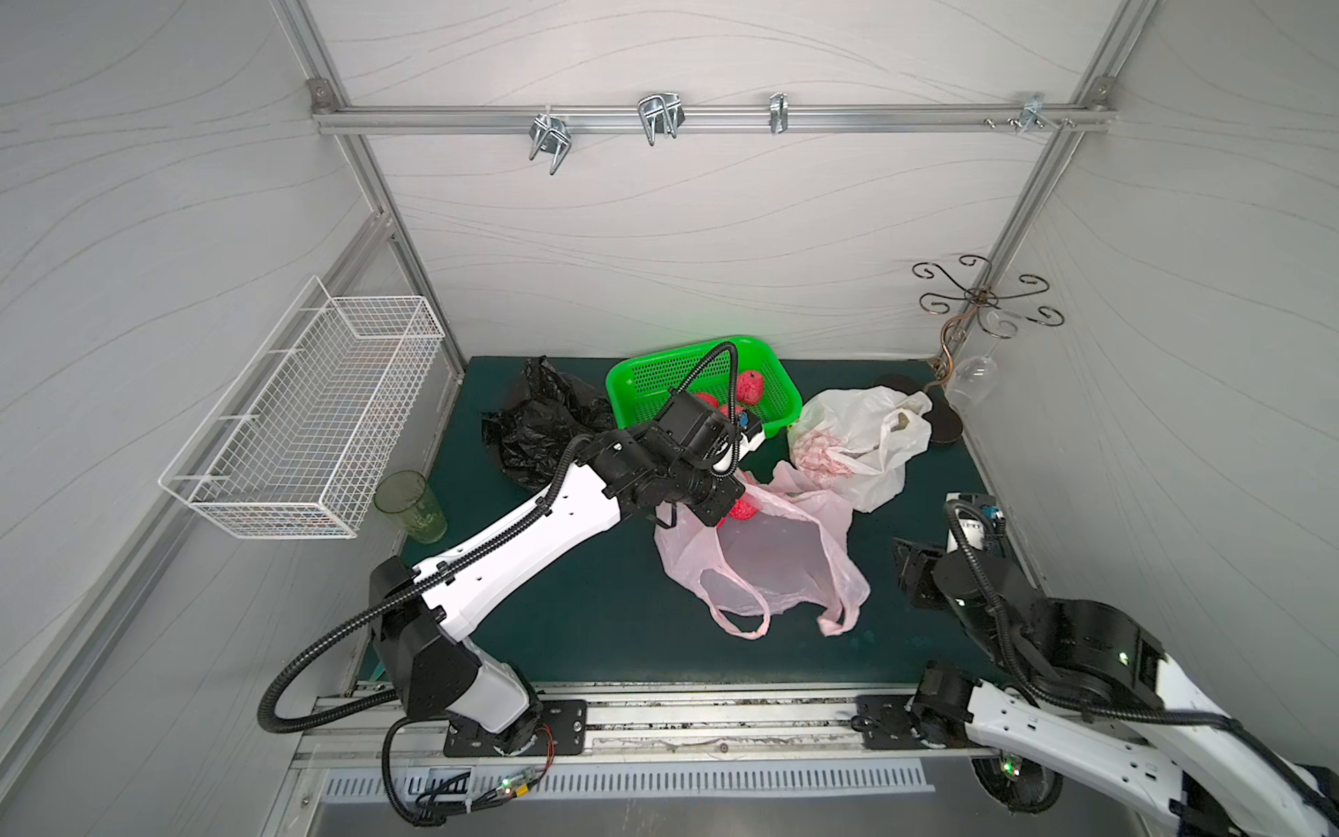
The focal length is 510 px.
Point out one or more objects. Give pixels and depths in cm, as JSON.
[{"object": "black plastic bag", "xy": [532, 432], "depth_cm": 97.7}, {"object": "white wire basket", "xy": [292, 440], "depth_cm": 69.4}, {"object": "bronze curled hook stand", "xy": [976, 285], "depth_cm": 109.7}, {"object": "green plastic basket", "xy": [643, 385], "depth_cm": 115.8}, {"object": "aluminium crossbar rail", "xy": [1040, 116], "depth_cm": 76.8}, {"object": "small metal hook", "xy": [779, 120], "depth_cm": 80.3}]
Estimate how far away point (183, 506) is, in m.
0.544
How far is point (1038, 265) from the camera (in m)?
0.955
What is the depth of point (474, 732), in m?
0.742
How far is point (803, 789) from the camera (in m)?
0.708
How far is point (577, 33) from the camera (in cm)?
75.8
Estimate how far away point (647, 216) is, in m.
0.983
